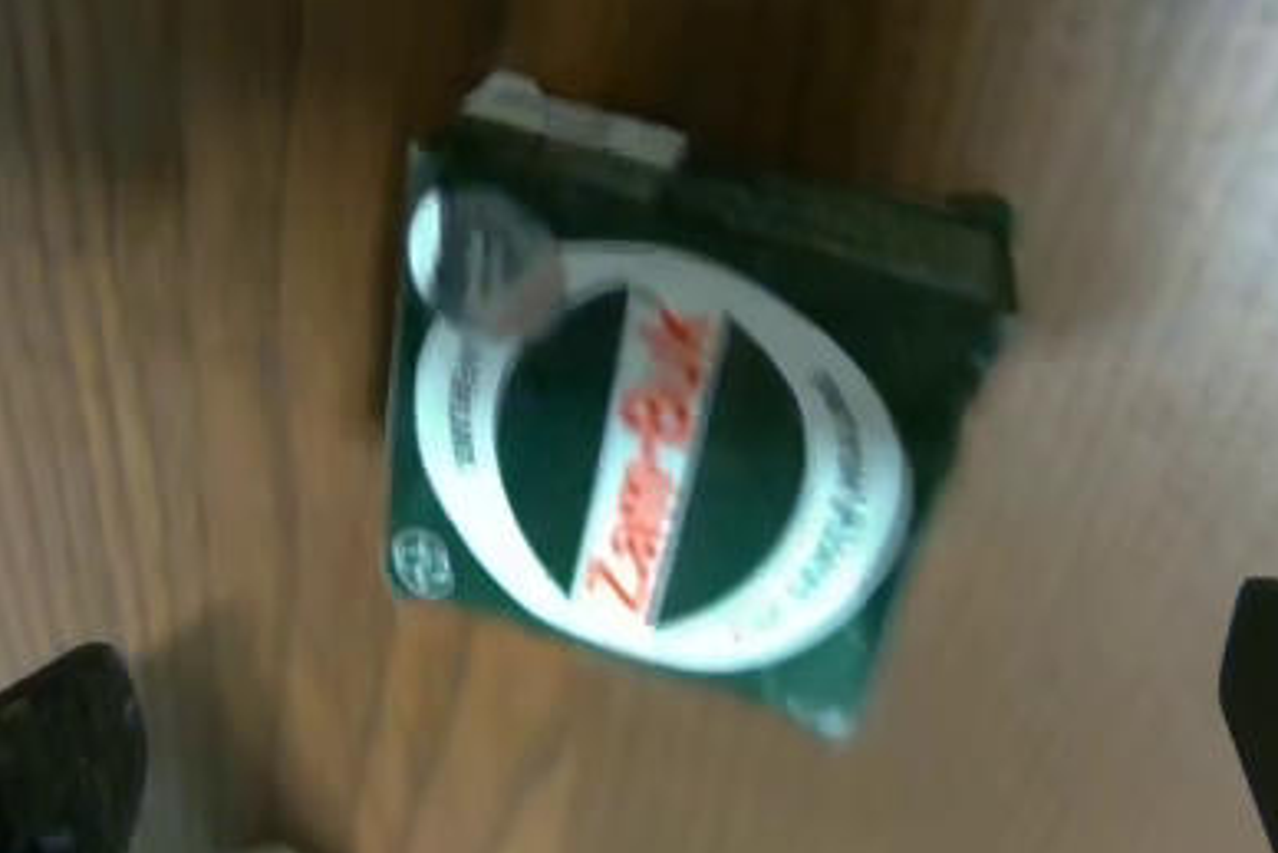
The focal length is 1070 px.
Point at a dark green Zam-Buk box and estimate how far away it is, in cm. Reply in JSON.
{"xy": [696, 350], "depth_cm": 11.0}
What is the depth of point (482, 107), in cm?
12.2
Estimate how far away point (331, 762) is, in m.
0.204
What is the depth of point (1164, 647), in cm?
14.1
